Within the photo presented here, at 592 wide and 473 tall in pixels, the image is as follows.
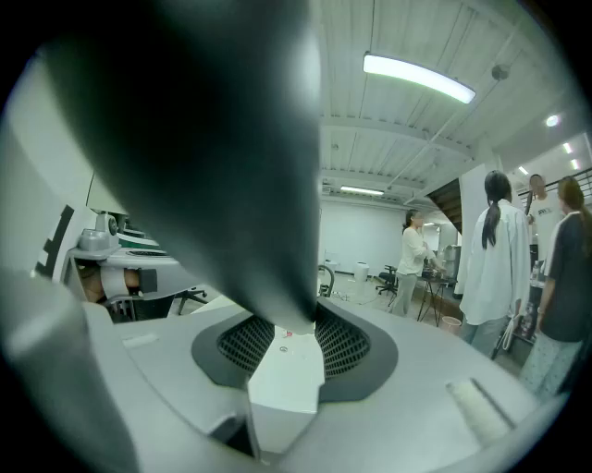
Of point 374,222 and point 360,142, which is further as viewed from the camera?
point 374,222

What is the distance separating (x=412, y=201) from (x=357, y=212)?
1866 mm

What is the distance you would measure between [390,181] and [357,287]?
8.865ft

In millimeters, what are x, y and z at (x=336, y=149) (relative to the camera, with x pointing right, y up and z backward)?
(803, 1691, -2511)

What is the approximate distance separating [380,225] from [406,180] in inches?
72.31

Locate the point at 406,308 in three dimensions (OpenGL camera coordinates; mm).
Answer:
(1304, -887, -1285)

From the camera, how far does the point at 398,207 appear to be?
403.7 centimetres

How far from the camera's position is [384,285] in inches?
134.22

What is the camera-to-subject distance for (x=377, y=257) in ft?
14.152

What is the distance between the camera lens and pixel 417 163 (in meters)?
2.169

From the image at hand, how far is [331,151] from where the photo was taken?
8.542ft

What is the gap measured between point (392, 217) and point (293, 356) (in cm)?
501.7

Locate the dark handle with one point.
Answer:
[203, 156]

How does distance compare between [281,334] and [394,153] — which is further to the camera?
[394,153]

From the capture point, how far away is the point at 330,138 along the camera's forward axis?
2.221 metres

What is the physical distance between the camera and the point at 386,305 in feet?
7.145

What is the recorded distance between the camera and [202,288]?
1.910 meters

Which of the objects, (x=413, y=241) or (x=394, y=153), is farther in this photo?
(x=394, y=153)
